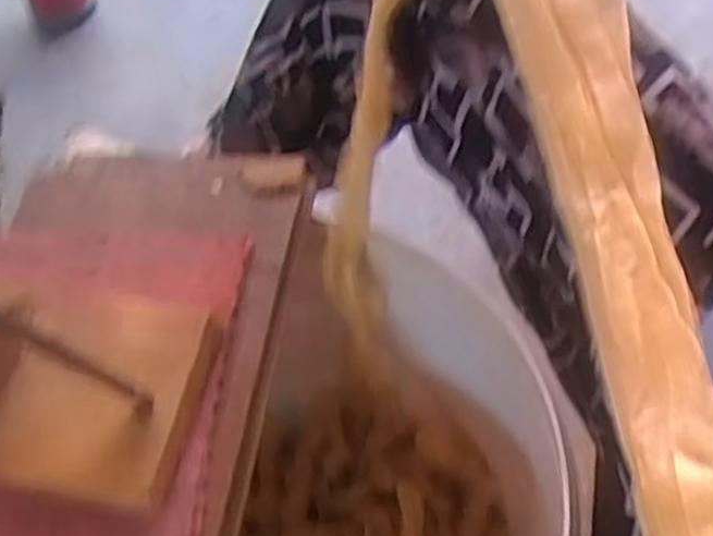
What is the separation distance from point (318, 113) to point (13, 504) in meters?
0.313

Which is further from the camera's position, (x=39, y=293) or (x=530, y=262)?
(x=530, y=262)

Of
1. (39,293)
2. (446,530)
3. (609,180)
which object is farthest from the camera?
(446,530)

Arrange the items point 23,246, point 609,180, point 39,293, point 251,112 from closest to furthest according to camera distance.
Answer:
point 609,180 < point 39,293 < point 23,246 < point 251,112

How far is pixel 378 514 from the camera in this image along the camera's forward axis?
1.738 feet

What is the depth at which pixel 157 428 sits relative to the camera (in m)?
0.347

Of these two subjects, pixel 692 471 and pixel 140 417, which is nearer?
pixel 692 471

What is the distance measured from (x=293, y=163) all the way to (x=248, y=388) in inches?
5.06

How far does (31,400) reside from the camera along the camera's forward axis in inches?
13.90

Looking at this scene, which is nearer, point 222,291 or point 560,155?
point 560,155

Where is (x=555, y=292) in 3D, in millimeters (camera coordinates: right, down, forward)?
(106, 13, 434)

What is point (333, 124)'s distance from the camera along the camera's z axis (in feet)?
1.829

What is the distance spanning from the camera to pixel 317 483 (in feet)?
1.953

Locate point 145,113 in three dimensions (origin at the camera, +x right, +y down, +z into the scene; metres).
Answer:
(-0.246, -0.179, 0.950)

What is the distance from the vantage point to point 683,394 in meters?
0.164

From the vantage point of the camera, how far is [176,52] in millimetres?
1025

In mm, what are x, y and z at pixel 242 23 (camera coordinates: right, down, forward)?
(-148, -317, 1056)

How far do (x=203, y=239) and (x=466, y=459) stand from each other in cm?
24.2

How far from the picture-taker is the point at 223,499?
0.345m

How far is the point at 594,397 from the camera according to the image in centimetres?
43.3

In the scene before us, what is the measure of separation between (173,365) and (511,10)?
20.9 cm

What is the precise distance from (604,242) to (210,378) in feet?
0.745

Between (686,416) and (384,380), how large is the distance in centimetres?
42.1
